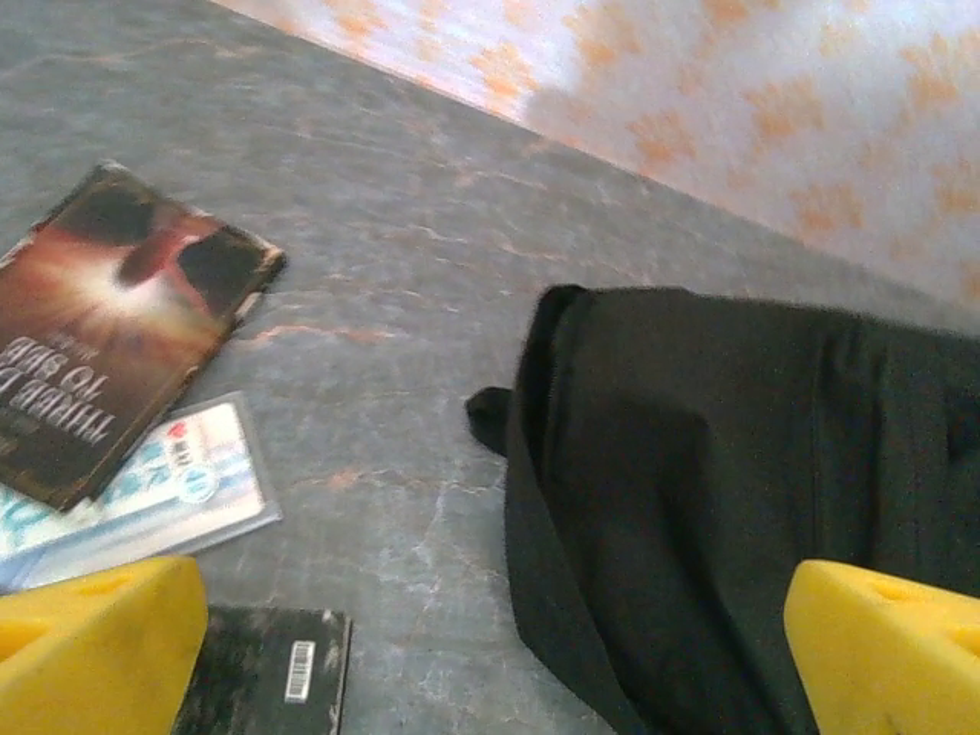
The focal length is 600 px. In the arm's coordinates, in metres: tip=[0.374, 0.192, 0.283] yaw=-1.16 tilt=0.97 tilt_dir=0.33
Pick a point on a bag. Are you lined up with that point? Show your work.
Bag: pixel (699, 444)
Going straight down, the gripper lands at: (440, 665)
Error right in the image ≈ 0.121 m
Error up in the image ≈ 0.095 m
Image right, in the arm's axes = (cos(yaw), sin(yaw)) = (cos(-1.16), sin(-1.16)) = (0.399, -0.917)
Image up, in the arm's axes = (-sin(yaw), cos(yaw)) = (0.917, 0.399)
Move = error right × image right + error up × image up = 0.121 × (0.399, -0.917) + 0.095 × (0.917, 0.399) = (0.135, -0.073) m
Target = tip + move = (0.374, 0.192) + (0.135, -0.073) = (0.509, 0.119) m
Distance to move = √(0.135² + (-0.073)²) = 0.153 m
Lined up (within 0.02 m)? 0.153 ≥ 0.02, so no
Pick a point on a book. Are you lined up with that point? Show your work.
Book: pixel (127, 287)
Going straight down, the gripper lands at: (440, 665)
Error right in the image ≈ -0.213 m
Error up in the image ≈ 0.217 m
Image right, in the arm's axes = (cos(yaw), sin(yaw)) = (cos(-1.16), sin(-1.16)) = (0.399, -0.917)
Image up, in the arm's axes = (-sin(yaw), cos(yaw)) = (0.917, 0.399)
Move = error right × image right + error up × image up = -0.213 × (0.399, -0.917) + 0.217 × (0.917, 0.399) = (0.114, 0.282) m
Target = tip + move = (0.374, 0.192) + (0.114, 0.282) = (0.488, 0.474) m
Distance to move = √(0.114² + 0.282²) = 0.304 m
Lined up (within 0.02 m)? 0.304 ≥ 0.02, so no
